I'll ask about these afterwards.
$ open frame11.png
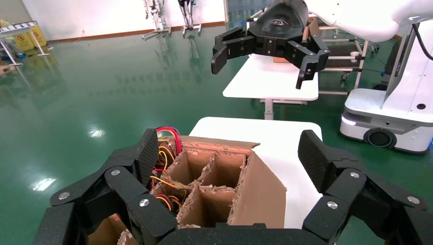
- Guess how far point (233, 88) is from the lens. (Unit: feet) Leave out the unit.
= 4.8
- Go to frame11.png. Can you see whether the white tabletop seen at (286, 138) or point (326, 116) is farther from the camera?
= point (326, 116)
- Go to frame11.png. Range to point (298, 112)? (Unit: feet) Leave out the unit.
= 7.3
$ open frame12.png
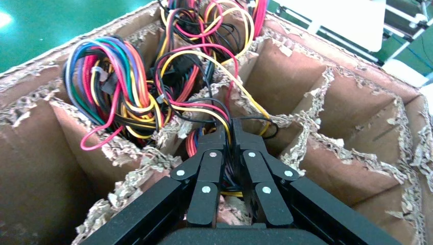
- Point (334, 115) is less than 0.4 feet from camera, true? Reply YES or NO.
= NO
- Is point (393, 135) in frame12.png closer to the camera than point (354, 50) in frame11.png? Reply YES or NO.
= YES
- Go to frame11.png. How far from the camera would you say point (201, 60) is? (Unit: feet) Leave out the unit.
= 13.4
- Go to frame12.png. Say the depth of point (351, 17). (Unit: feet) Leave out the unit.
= 3.5
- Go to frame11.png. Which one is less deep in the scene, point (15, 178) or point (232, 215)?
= point (232, 215)
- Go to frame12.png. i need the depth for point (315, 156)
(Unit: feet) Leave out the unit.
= 0.6
